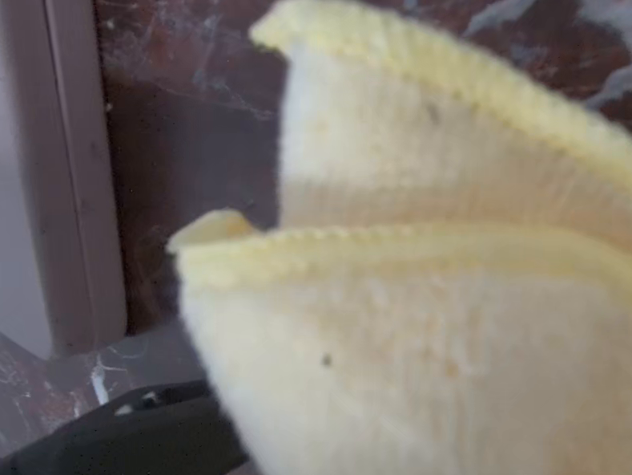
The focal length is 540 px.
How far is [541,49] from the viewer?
0.112 m

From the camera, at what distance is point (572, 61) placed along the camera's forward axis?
10.8 cm

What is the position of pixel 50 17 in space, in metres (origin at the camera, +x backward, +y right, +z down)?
(-0.206, -0.075, -0.059)

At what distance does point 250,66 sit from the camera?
0.172 meters

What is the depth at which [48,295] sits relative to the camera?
0.228 m

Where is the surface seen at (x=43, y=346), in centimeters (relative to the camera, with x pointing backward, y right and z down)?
(-24.0, -9.9, 4.1)

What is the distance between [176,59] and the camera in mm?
193

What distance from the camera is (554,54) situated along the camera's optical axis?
110 millimetres

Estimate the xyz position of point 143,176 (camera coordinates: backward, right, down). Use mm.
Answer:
(-221, -56, -18)

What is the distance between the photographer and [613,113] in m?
0.103

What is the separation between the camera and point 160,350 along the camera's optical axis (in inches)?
9.58

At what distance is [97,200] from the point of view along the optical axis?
0.751 feet

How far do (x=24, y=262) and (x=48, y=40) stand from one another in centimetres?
7.2
